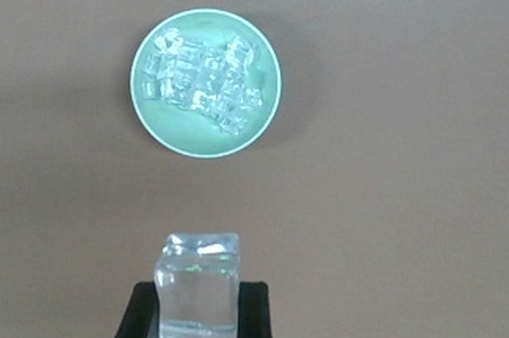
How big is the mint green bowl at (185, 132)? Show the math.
Physical size ≈ 13.6 cm
Edge pixels: (130, 82), (281, 82)
Size in pixels = 281 − 130 = 151 px
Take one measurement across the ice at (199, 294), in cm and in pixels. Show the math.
Physical size ≈ 2.0 cm
Edge pixels: (158, 294), (237, 294)
Size in pixels = 237 − 158 = 79 px
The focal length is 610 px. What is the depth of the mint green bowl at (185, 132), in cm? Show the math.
Distance from the camera = focal length × physical size / size in pixels = 610 × 13.6 / 151 = 54.9 cm
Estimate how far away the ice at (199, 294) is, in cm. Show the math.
Distance from the camera = focal length × physical size / size in pixels = 610 × 2.0 / 79 = 15.4 cm
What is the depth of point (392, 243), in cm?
62.0
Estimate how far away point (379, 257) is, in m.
0.622
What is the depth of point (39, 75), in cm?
58.9
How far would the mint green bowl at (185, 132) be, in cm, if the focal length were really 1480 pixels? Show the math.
Distance from the camera = focal length × physical size / size in pixels = 1480 × 13.6 / 151 = 133.3 cm
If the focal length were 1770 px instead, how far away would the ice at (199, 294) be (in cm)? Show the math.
Distance from the camera = focal length × physical size / size in pixels = 1770 × 2.0 / 79 = 44.8 cm
